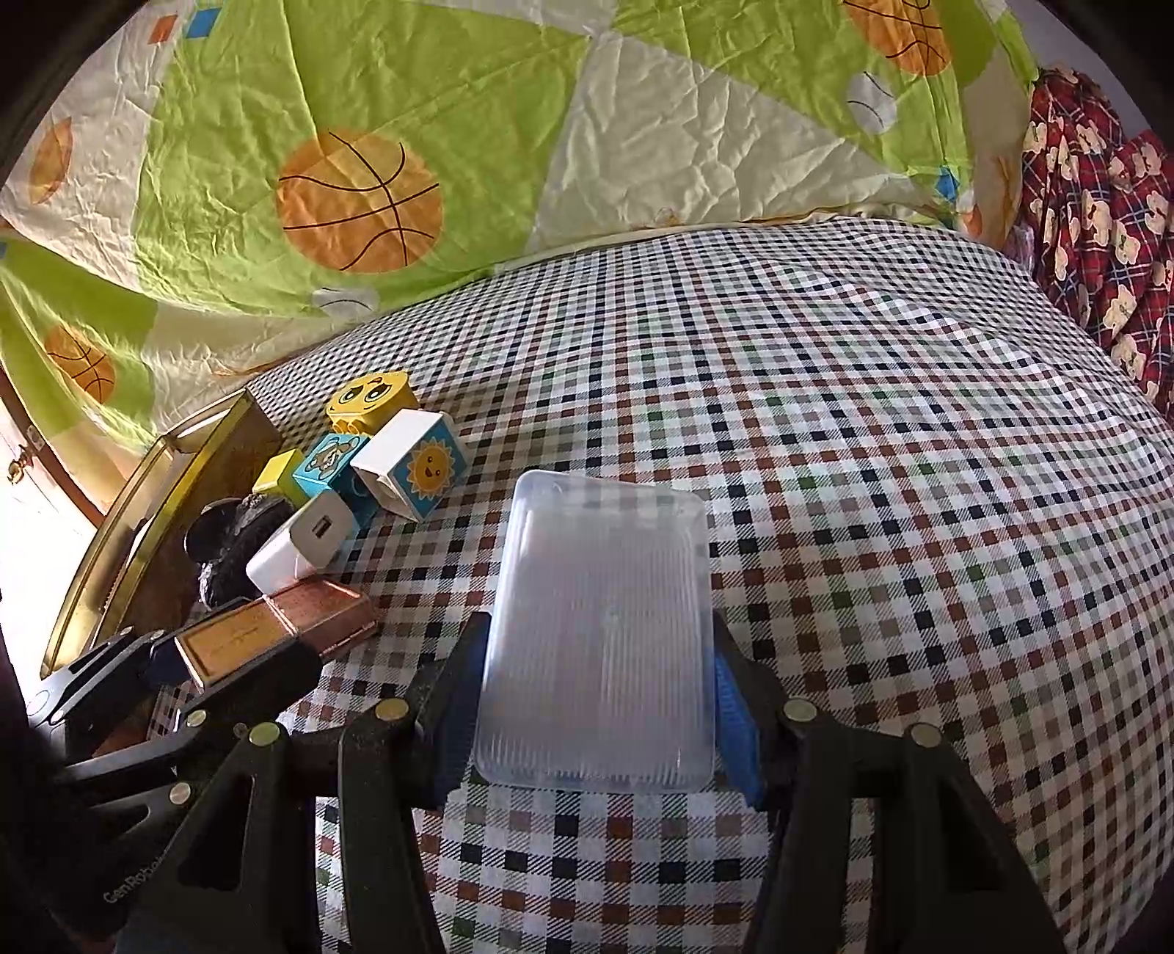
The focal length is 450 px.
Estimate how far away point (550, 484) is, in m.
0.115
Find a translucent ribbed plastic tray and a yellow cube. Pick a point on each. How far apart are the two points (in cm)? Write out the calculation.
Translucent ribbed plastic tray: pixel (596, 693), depth ≈ 9.2 cm
Yellow cube: pixel (275, 478), depth ≈ 19.3 cm
Offset across the image ≈ 17.5 cm
Depth offset = 19.3 − 9.2 = 10.1 cm
Distance = √(offset across the image² + depth offset²) = √(17.5² + 10.1²) = 20.2 cm
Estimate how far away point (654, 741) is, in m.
0.088
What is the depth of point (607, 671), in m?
0.094
